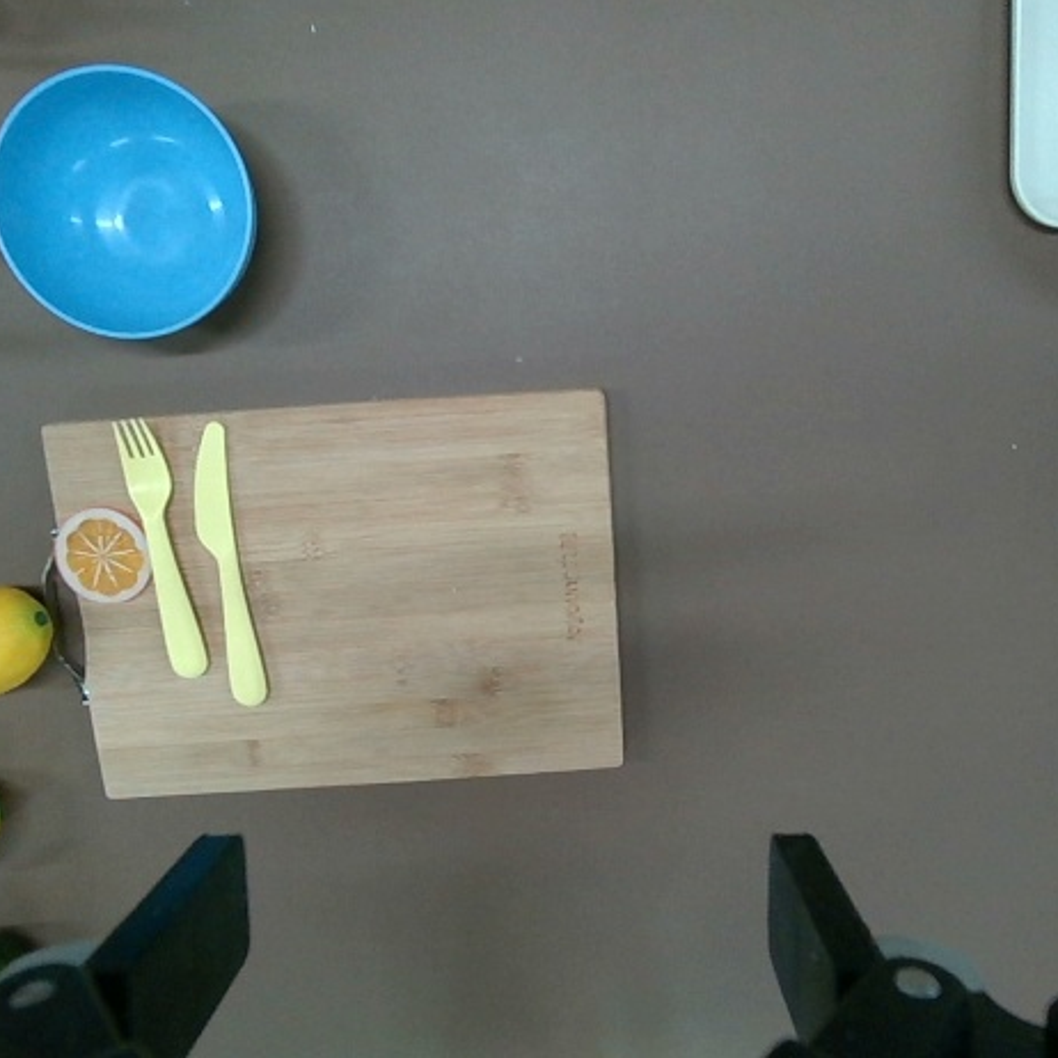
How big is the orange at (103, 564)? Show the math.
Actual size ≈ 5.6 cm
Endpoints: (103, 509), (103, 601)
Apparent size = 601 - 509 = 92 px
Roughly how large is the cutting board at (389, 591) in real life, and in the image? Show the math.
Actual size ≈ 32.4 cm
Endpoints: (80, 610), (613, 578)
Apparent size = √((613 - 80)² + (610 - 578)²) = 534 px
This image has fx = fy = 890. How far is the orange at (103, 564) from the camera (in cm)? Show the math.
Depth = focal length · actual size / apparent size = 890 · 5.6 / 92 = 54.2 cm
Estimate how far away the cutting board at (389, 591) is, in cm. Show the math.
Depth = focal length · actual size / apparent size = 890 · 32.4 / 534 = 54.0 cm
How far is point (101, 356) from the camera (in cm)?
52.2
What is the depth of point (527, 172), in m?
0.508
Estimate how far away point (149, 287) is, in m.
0.497
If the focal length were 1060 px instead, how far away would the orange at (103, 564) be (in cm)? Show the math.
Depth = focal length · actual size / apparent size = 1060 · 5.6 / 92 = 64.5 cm
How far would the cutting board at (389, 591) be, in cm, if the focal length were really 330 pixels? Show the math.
Depth = focal length · actual size / apparent size = 330 · 32.4 / 534 = 20.0 cm
